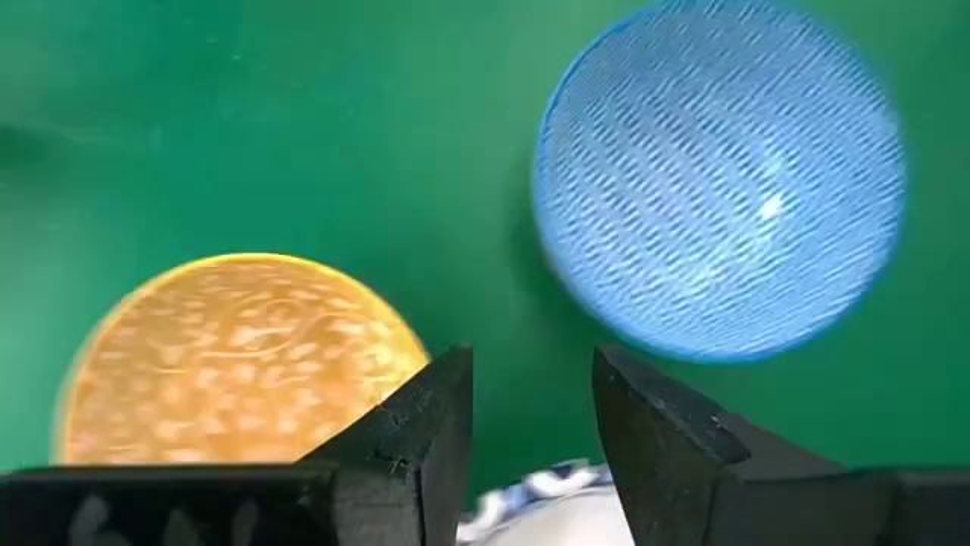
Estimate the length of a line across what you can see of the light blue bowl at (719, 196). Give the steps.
True size ≈ 11.9 cm
Opposite edges: (535, 182), (904, 182)
Size in the image = 904 - 535 = 369 px
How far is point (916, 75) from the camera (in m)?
0.217
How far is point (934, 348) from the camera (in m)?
0.219
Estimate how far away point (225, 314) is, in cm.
17.0
